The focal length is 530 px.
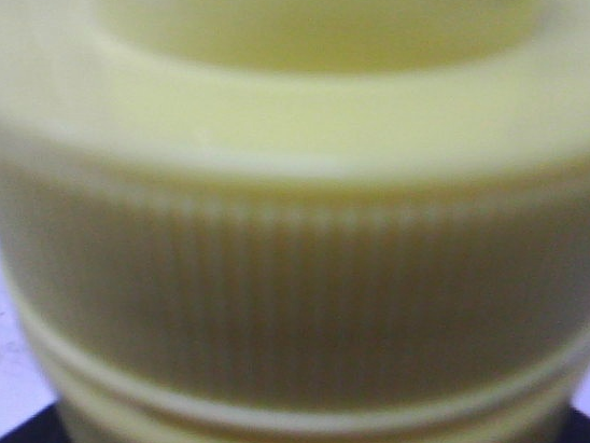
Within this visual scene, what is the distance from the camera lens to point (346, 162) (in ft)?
0.523

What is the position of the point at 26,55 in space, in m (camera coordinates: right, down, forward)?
(-0.105, -0.065, 0.207)

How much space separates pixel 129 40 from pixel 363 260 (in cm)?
13.6

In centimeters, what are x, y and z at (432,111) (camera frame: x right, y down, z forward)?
(4.6, -3.7, 17.9)

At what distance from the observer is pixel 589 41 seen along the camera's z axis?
0.207 m

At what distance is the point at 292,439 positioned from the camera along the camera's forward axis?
135 mm

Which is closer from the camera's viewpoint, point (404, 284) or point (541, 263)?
point (404, 284)

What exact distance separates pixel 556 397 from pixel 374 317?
0.074 meters

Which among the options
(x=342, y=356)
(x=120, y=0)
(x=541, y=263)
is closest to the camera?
(x=342, y=356)

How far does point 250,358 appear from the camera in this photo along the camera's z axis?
103 mm

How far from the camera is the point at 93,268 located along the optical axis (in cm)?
15.7

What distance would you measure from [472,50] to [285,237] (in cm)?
12.1

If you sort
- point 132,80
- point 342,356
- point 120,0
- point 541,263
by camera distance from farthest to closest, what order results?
point 120,0 → point 132,80 → point 541,263 → point 342,356

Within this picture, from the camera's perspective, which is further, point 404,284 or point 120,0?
point 120,0

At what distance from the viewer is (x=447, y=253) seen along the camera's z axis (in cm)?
15.0

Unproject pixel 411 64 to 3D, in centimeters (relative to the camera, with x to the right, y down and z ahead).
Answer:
(4.6, -6.1, 20.8)

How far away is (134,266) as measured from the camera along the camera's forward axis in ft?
0.489

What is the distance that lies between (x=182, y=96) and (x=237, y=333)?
0.348 ft

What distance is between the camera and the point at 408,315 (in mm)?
149

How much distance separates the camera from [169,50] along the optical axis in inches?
8.21

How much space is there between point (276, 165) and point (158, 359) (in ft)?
0.209

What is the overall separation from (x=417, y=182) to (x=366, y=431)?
8.4cm
